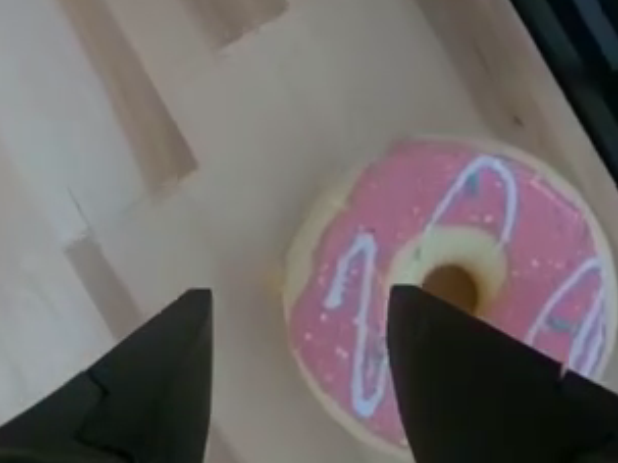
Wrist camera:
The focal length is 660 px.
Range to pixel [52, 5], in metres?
Depth: 0.174 m.

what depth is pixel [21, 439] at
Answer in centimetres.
Approximately 5.7 cm.

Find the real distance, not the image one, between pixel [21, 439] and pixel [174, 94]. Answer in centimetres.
Around 13.5 cm.

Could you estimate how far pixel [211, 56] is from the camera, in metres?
Around 0.180 m.

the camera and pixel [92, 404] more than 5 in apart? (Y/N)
N

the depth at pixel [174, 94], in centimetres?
Pixel [174, 94] sits about 17.9 cm away.

